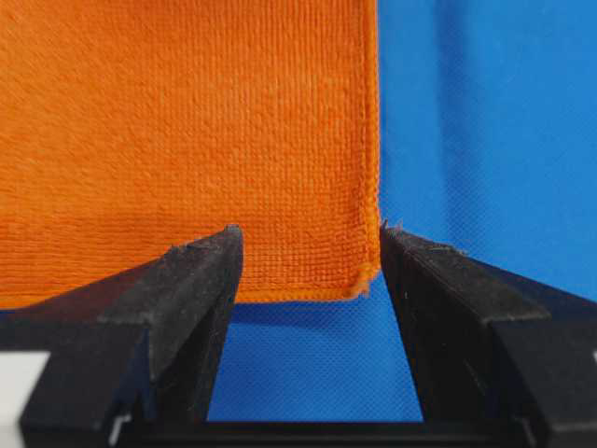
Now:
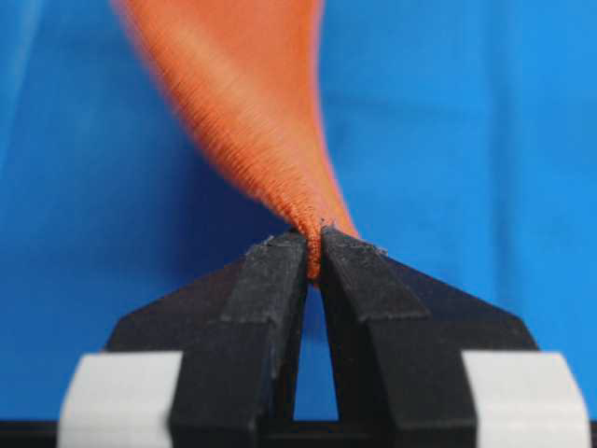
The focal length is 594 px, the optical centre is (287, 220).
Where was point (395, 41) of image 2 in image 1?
out of view
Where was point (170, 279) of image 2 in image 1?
out of view
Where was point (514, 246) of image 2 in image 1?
[469, 64]
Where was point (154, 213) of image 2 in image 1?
out of view
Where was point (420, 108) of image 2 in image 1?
out of view
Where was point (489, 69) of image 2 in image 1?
out of view
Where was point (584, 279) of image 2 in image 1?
[572, 109]
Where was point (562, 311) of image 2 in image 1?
[540, 158]
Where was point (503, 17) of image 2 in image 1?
out of view
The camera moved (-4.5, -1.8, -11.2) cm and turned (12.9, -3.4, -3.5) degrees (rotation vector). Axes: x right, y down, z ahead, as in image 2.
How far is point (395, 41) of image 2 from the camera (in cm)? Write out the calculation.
In image 1: out of view, so can't triangulate
Estimated depth ≈ 35.9 cm
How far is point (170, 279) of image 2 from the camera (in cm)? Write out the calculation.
In image 1: out of view, so can't triangulate
Estimated depth ≈ 31.4 cm
